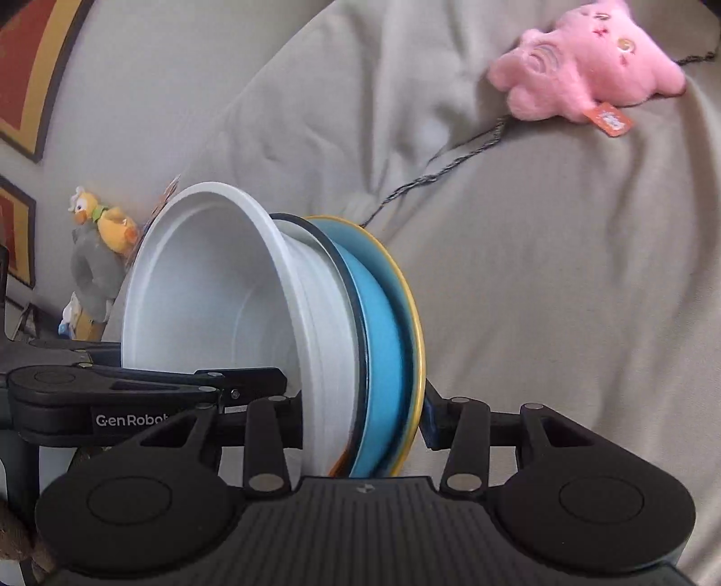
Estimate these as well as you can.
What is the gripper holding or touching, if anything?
It is holding a stack of nested bowls, including white and blue ones.
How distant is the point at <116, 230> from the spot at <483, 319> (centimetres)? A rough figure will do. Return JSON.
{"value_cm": 100}
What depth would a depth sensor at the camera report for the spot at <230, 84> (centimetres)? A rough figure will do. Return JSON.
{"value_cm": 57}
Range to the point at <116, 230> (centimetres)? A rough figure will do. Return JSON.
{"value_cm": 77}
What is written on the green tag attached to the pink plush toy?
The tag on the pink plush toy is orange, not green, and its writing is too unclear to read.
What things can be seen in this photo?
A black gripper, a stack of bowls, a pink plush toy, some other soft toys, a grey cloth with a dark twisted cord, and framed pictures on the wall.
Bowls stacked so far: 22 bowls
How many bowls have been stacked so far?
22 bowls
